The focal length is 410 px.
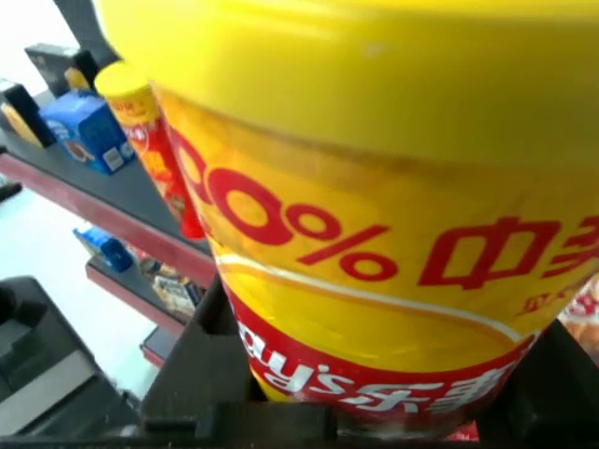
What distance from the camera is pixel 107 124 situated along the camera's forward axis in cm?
64.2

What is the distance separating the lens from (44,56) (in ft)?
2.723

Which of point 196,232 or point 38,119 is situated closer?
point 196,232

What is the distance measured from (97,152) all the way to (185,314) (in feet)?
1.384

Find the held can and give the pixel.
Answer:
(409, 187)

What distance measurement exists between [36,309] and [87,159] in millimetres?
236

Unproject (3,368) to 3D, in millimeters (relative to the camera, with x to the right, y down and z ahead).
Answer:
(-372, 182, 543)

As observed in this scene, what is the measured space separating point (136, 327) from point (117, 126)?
4.011 feet

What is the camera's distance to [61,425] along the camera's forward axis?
0.489 meters

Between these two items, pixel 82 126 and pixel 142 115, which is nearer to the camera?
pixel 142 115

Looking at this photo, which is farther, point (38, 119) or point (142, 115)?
point (38, 119)

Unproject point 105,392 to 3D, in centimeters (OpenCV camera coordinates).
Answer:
(-23.4, 20.4, 51.2)

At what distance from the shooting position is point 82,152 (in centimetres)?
66.3

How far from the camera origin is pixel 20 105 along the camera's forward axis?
2.360 feet

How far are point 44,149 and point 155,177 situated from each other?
441 mm

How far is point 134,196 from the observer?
2.048 feet

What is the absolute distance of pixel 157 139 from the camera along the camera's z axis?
0.410m

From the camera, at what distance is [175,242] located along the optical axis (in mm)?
540
